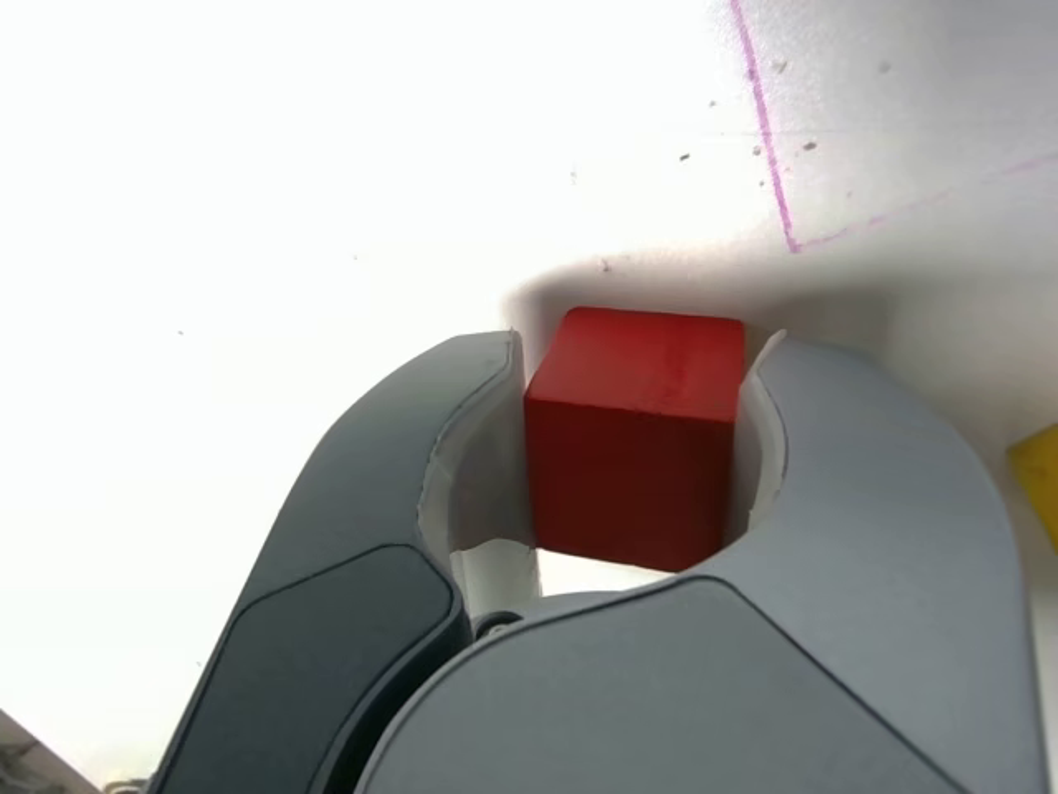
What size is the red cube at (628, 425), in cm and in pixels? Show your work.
Physical span ≈ 5.4 cm
Opposite edges: (614, 561), (641, 312)
Apparent span = √((641 − 614)² + (561 − 312)²) = 250 px
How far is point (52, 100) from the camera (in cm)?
16.3
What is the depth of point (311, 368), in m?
0.187
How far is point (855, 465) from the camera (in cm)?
7.5
